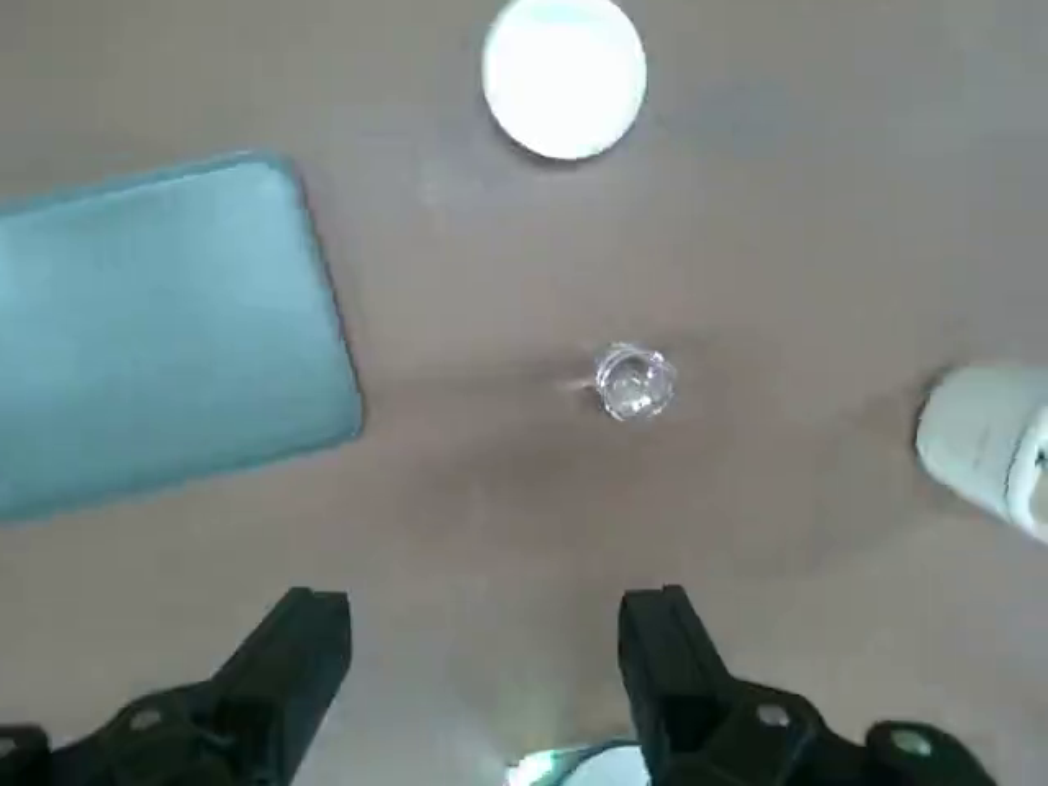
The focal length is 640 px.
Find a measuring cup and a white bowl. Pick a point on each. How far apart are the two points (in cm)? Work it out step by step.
Measuring cup: pixel (632, 383), depth ≈ 57.7 cm
White bowl: pixel (567, 74), depth ≈ 48.2 cm
Offset in the image plane ≈ 24.3 cm
Depth offset = 57.7 − 48.2 = 9.5 cm
Distance = √(offset in the image plane² + depth offset²) = √(24.3² + 9.5²) = 26.1 cm
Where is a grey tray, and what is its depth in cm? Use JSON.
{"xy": [162, 329], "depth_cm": 52.2}
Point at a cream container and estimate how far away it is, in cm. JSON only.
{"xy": [993, 447], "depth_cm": 51.1}
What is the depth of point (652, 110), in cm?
52.3
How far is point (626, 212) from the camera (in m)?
0.540
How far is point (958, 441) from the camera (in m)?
0.551
